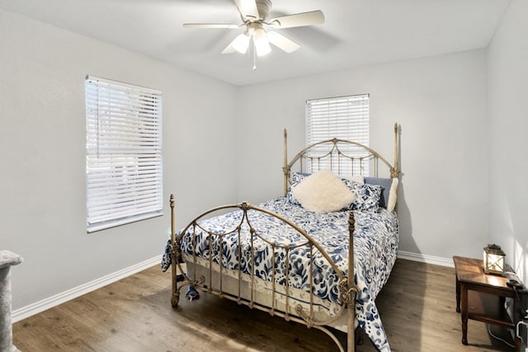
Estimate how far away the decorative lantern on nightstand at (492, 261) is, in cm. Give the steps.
Edge pixels: (494, 243), (494, 274)
Actual size ≈ 22.3 cm
Apparent size = 274 - 243 = 31 px
Focal length ≈ 290 px
Distance = focal length × actual size / apparent size = 290 × 22.3 / 31 = 208.6 cm
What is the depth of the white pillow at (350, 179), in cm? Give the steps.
Edge pixels: (341, 178), (364, 178)
Actual size ≈ 28.1 cm
Apparent size = 364 - 341 = 23 px
Distance = focal length × actual size / apparent size = 290 × 28.1 / 23 = 354.3 cm
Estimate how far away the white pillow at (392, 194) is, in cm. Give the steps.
Edge pixels: (395, 177), (390, 211)
Actual size ≈ 40.5 cm
Apparent size = √((395 - 390)² + (211 - 177)²) = 34 px
Distance = focal length × actual size / apparent size = 290 × 40.5 / 34 = 345.4 cm
